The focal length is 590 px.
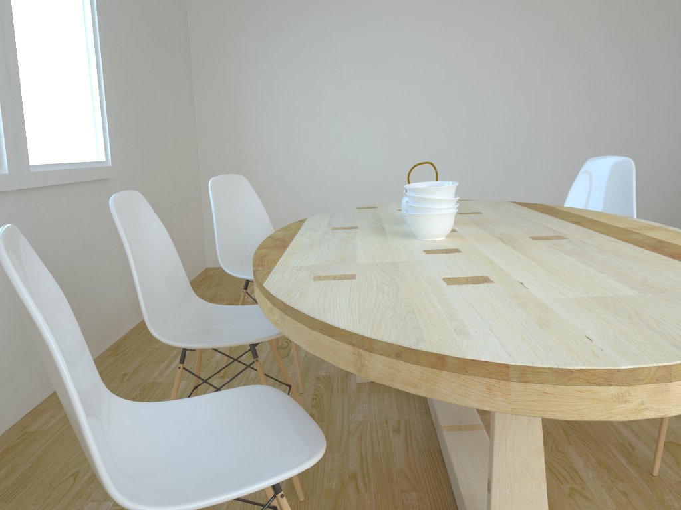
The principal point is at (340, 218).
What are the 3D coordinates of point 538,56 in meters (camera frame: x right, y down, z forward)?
(1.66, -1.36, 4.95)

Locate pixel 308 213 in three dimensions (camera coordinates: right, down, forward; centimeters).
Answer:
(-28, -4, 516)

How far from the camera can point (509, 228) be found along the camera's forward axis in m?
1.81

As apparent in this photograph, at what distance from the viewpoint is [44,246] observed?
8.36 feet

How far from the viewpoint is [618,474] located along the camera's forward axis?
174cm

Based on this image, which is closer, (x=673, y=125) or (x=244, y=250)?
(x=244, y=250)

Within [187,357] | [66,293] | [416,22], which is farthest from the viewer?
[416,22]

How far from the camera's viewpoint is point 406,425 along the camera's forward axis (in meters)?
2.11

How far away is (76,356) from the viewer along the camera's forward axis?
1110mm

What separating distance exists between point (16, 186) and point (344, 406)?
5.02 feet

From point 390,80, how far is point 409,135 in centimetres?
49

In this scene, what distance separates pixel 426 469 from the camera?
5.94 feet

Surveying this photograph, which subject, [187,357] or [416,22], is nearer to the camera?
[187,357]

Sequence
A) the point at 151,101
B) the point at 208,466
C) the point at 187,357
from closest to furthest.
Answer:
the point at 208,466
the point at 187,357
the point at 151,101

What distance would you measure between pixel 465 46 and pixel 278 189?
2.00m

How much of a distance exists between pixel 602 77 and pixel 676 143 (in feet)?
2.78

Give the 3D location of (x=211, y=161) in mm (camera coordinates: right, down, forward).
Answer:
(-1126, -496, 5124)

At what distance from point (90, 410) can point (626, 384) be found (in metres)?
0.90

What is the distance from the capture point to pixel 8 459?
2002 millimetres

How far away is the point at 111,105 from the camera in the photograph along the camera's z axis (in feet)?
10.9

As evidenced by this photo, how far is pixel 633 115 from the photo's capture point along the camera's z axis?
4989 millimetres

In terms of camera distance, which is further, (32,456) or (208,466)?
(32,456)

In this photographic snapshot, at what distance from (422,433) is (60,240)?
1.81 m
